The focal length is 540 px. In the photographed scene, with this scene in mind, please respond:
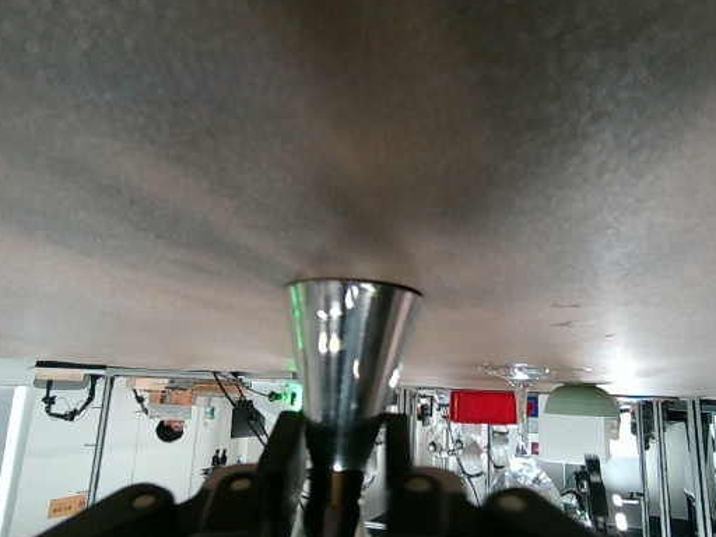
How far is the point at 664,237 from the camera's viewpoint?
0.294ft

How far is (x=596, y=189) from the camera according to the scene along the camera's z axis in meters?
0.071

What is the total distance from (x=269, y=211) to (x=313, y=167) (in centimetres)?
2.0

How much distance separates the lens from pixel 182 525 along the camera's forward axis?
115 mm

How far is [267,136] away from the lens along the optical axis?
0.061m

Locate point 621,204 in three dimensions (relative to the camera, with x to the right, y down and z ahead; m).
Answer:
(0.038, -0.009, 0.076)

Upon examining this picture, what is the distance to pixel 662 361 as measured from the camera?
13.93 inches

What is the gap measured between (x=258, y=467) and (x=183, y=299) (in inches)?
2.85

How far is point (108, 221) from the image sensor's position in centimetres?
9.6

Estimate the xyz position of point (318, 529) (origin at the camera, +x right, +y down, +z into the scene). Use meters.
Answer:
(-0.010, 0.066, 0.138)

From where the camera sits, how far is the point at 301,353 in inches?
5.71

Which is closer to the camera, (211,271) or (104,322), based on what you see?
(211,271)

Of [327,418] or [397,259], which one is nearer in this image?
[397,259]

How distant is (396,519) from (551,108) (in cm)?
8.3

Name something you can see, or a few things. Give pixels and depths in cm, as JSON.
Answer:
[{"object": "silver metal jigger", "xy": [353, 339], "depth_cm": 13.5}]

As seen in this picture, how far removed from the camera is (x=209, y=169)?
0.072 m

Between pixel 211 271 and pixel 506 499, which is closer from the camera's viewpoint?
pixel 506 499

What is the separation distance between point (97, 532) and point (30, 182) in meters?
0.066
